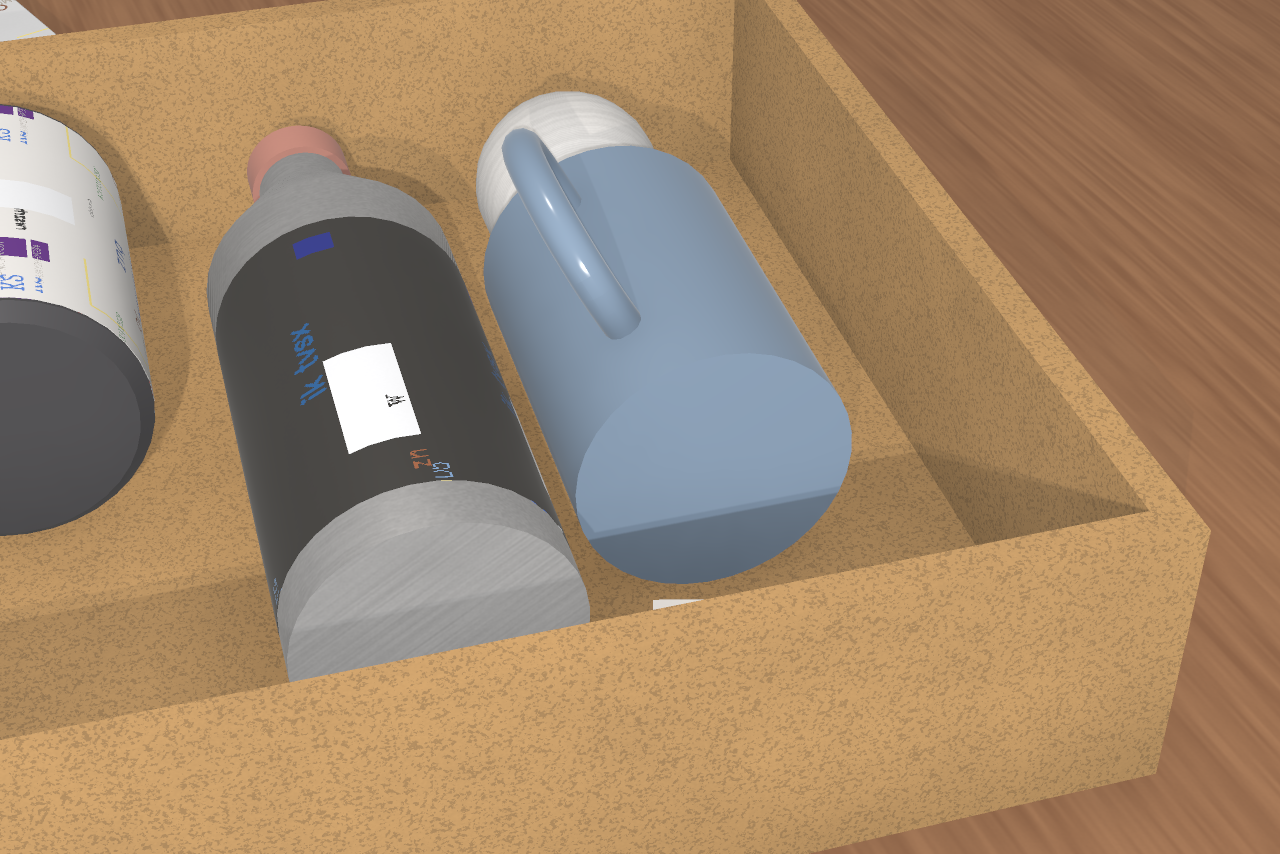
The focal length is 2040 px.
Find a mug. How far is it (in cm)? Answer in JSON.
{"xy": [660, 364], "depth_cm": 48.3}
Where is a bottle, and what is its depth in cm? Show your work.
Position in the image: (375, 426)
Edge pixels: (232, 419), (495, 362)
Size in the image = sqrt((495 - 232)**2 + (419 - 362)**2) = 269 px
True size ~ 6.7 cm
Distance from the camera = focal length * true size / size in the image = 2040 * 6.7 / 269 = 50.8 cm
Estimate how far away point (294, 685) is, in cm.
39.4
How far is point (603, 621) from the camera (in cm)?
40.8
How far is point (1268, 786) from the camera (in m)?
0.47
